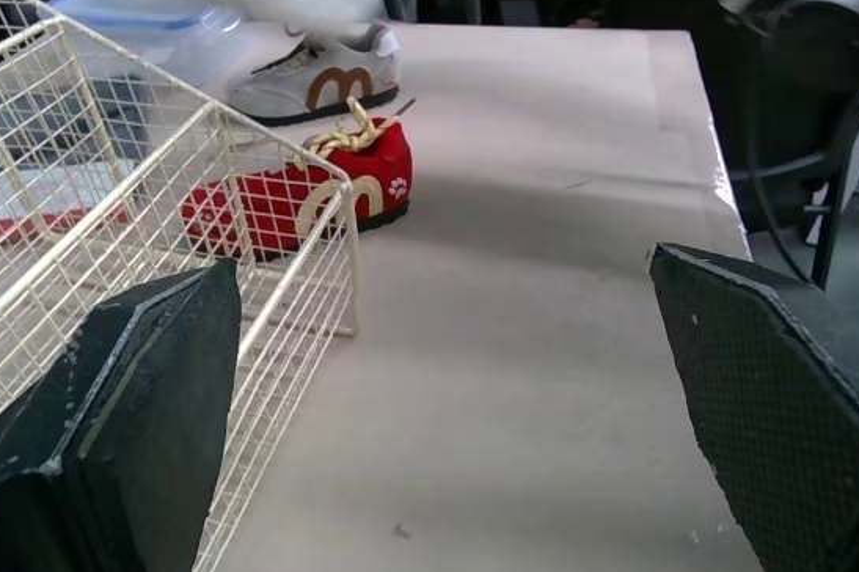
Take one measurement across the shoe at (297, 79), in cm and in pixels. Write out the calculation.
Physical span ≈ 17.0 cm
Opposite edges: (227, 94), (399, 59)
Apparent span = √((399 − 227)² + (94 − 59)²) = 176 px
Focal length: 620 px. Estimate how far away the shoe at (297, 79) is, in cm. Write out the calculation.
Distance = focal length × physical span ÷ apparent span = 620 × 17.0 ÷ 176 = 59.9 cm
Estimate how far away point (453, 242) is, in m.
0.419
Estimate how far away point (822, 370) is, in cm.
6.2
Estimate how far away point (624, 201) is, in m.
0.436
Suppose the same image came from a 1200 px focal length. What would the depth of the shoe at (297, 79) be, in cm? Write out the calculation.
Distance = focal length × physical span ÷ apparent span = 1200 × 17.0 ÷ 176 = 115.9 cm
